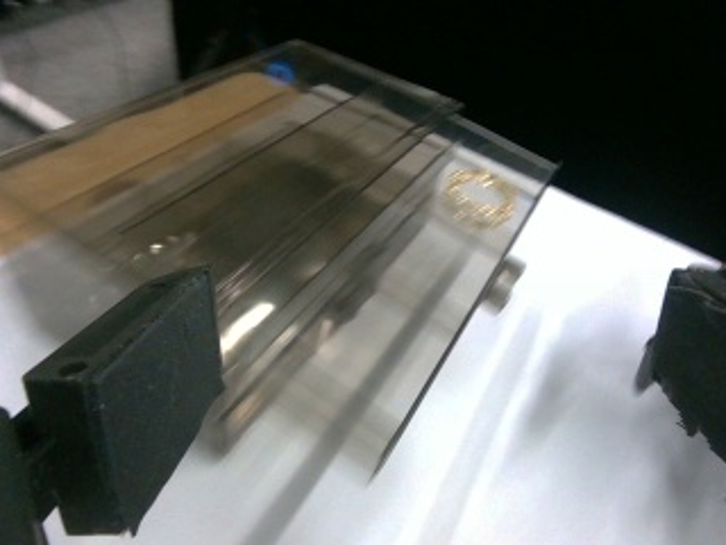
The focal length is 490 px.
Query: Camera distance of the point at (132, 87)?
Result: approximately 172.6 centimetres
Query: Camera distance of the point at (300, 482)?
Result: approximately 24.3 centimetres
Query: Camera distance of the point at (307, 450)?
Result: approximately 25.4 centimetres
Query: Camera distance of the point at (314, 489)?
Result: approximately 24.2 centimetres
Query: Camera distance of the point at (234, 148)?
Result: approximately 32.9 centimetres
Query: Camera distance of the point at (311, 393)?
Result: approximately 27.7 centimetres
